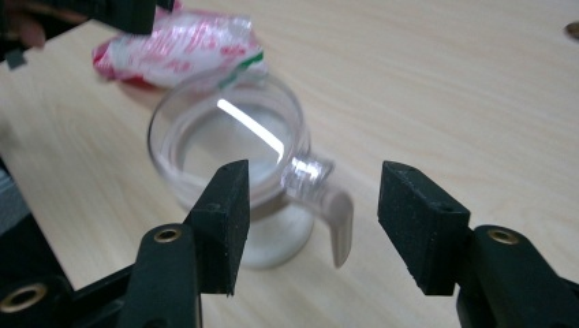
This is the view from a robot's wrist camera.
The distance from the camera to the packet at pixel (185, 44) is 32 cm.
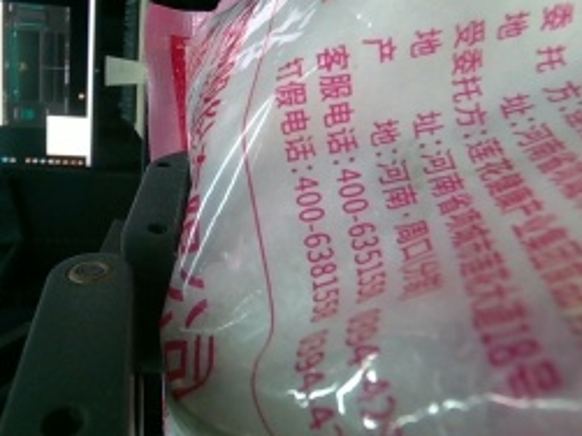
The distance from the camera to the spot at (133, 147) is 207 cm.
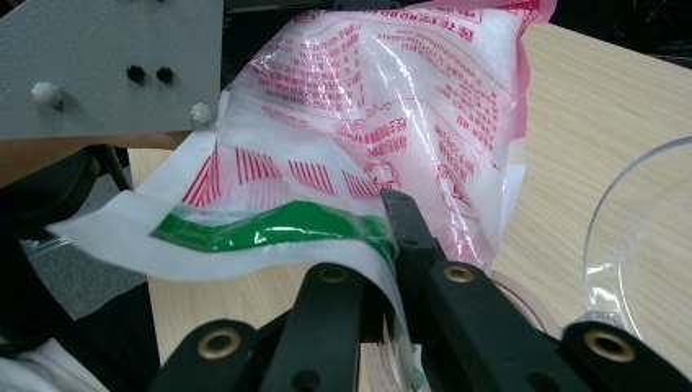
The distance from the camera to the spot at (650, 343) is 21 cm.
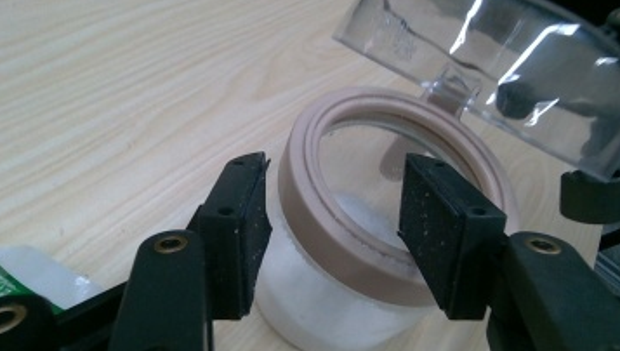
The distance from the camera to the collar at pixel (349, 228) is 11 cm.
